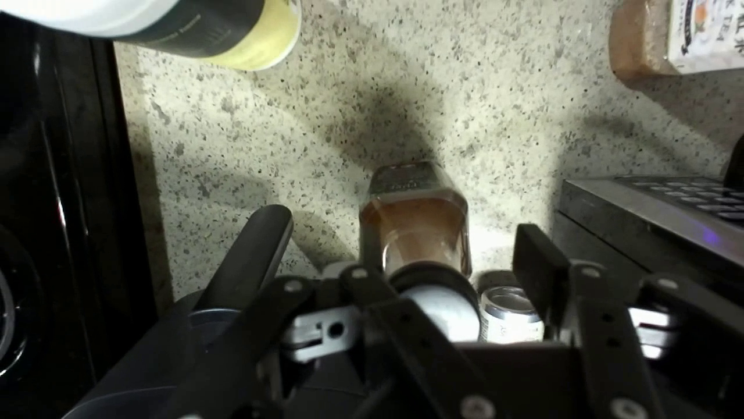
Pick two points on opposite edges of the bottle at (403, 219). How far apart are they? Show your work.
True size ≈ 6.0 cm
Endpoints: (360, 221), (467, 218)
Size in pixels = √((467 - 360)² + (221 - 218)²) = 107 px
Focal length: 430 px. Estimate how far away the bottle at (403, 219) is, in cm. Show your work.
Distance from the camera = focal length · true size / size in pixels = 430 · 6.0 / 107 = 24.1 cm
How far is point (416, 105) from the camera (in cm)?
34.7
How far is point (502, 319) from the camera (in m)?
0.343
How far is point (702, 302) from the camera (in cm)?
11.1
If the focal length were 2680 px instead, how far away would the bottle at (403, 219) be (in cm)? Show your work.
Distance from the camera = focal length · true size / size in pixels = 2680 · 6.0 / 107 = 150.3 cm
